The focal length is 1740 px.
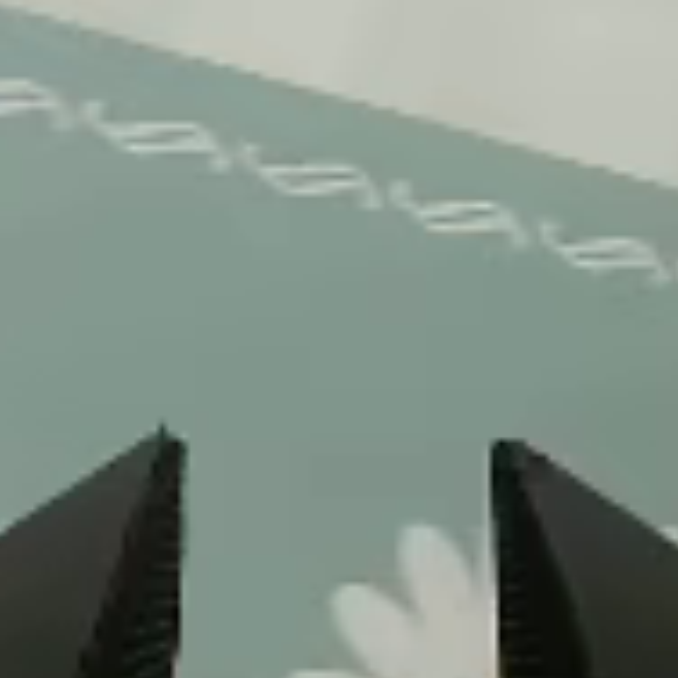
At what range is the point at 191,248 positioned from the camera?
37.1 cm

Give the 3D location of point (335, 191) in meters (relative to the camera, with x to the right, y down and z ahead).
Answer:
(-0.001, -0.032, 0.377)

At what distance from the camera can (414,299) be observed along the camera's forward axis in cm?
38.1

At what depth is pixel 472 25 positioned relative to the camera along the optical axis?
38.1cm

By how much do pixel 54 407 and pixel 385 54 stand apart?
4.12 inches

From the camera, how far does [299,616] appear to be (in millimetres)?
377

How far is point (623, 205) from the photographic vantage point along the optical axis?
39.0cm

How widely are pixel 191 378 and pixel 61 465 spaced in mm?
33

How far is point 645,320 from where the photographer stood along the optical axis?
39.2 centimetres

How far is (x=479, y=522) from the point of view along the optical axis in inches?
15.17

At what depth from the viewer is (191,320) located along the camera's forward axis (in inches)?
14.64

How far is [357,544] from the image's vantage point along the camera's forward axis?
380 millimetres

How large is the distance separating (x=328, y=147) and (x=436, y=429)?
2.61 inches

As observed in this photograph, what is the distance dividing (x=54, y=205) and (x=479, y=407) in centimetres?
10.3

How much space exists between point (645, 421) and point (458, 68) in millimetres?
90

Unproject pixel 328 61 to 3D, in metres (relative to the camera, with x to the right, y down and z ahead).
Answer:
(-0.002, -0.061, 0.375)

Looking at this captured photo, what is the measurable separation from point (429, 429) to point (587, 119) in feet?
0.257

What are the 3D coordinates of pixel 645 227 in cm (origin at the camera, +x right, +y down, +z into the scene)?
(6.9, -2.5, 39.1)
